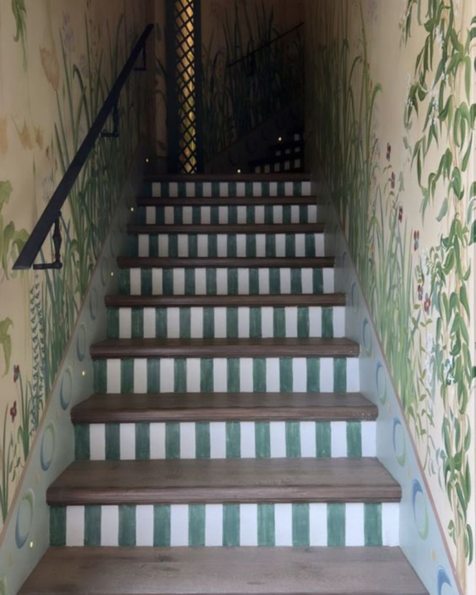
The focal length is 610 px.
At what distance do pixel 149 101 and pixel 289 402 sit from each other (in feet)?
10.6

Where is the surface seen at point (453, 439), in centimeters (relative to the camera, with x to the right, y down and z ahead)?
(51, 34, 145)

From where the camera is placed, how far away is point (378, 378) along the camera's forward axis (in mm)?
2271

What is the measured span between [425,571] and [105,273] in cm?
198

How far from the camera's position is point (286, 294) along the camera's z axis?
3.03 m

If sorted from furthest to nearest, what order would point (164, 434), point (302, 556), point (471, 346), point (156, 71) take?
1. point (156, 71)
2. point (164, 434)
3. point (302, 556)
4. point (471, 346)

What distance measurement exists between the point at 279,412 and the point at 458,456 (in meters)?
0.97

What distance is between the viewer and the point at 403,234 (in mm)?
1908

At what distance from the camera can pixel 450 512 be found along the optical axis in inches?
58.5

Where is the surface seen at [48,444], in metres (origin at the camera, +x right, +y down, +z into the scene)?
(-0.62, 0.49, 2.00)

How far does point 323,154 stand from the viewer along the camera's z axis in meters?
3.77

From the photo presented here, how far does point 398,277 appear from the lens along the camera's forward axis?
1966 millimetres

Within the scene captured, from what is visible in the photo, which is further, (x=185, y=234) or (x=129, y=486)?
(x=185, y=234)

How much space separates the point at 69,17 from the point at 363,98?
3.93 feet

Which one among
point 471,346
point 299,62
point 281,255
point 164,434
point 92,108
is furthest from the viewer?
point 299,62

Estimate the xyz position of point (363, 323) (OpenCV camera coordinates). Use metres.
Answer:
(0.53, 0.11, 2.55)

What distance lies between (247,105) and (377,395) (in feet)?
13.8

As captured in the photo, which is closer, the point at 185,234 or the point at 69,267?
the point at 69,267

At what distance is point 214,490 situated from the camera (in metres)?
1.99

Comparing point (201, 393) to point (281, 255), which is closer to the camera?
point (201, 393)

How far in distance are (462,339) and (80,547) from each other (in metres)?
1.40

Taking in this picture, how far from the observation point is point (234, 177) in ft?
14.4

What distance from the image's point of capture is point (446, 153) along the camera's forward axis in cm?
146
